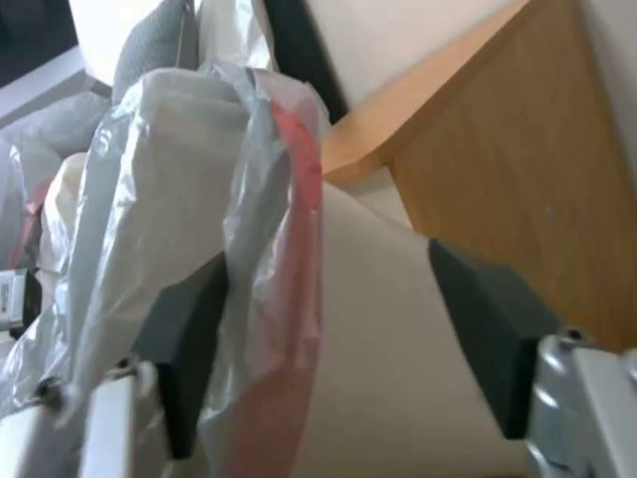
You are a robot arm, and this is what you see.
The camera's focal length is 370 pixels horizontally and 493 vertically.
Can you tell how far the surface at (205, 20) is from the camera? Answer: Seen from the camera, the surface at (205, 20) lies at a depth of 77.2 centimetres.
Is the surface at (551, 278) less than 99 centimetres away from where the picture was taken? Reply YES or NO. Answer: YES.
Depth order question: does the surface at (437, 157) come after the surface at (599, 201) going away from the camera? Reply YES or NO. Answer: NO.
What's the depth to the surface at (462, 144)? Answer: From the viewpoint of this photo, the surface at (462, 144) is 36.8 centimetres away.
Is the surface at (274, 28) or the surface at (36, 210) the nearer one? Answer: Of the two, the surface at (274, 28) and the surface at (36, 210), the one nearest the camera is the surface at (36, 210).
What's the distance between the surface at (36, 210) and the surface at (437, 157)? Answer: The straight-line distance between the surface at (36, 210) and the surface at (437, 157) is 65.8 centimetres.
What's the as-the-crow-flies distance from the surface at (274, 28) to the surface at (551, 278)? Answer: The actual distance between the surface at (274, 28) and the surface at (551, 278) is close to 66.4 centimetres.
Give an estimate of the distance between the surface at (205, 20) and the surface at (462, 144). Answer: The distance of the surface at (205, 20) from the surface at (462, 144) is about 62.7 centimetres.
